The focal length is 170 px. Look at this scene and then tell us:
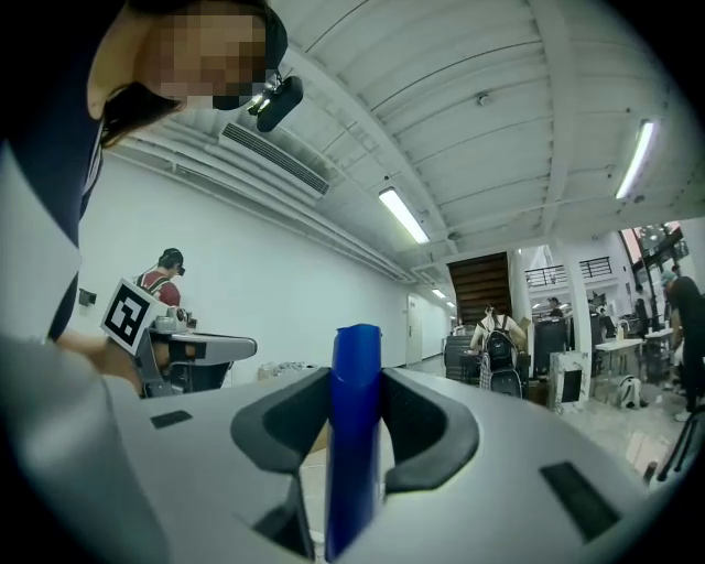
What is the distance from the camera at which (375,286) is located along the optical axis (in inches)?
149.26

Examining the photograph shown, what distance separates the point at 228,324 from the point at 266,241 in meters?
1.190

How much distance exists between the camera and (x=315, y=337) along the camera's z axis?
2476 millimetres

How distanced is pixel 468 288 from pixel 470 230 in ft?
5.612

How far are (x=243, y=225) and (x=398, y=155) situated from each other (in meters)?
2.030

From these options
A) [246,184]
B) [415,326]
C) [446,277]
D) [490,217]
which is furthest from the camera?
[415,326]

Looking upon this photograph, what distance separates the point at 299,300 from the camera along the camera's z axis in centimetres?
237.8

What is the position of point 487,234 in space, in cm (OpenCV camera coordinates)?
(248.6, -98.5, 256.8)

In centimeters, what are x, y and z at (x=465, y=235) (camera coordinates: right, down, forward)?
(208.7, -97.0, 274.0)

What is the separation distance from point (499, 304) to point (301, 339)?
179.66 inches

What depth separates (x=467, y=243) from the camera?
2982 mm

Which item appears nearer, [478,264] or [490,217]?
[490,217]

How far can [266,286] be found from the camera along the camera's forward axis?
6.737 feet

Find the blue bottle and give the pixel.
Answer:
(353,442)

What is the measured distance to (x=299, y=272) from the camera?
244.4 cm

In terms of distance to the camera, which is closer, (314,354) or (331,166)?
(331,166)

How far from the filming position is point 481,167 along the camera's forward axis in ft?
4.697

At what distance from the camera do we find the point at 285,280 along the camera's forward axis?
2.275m
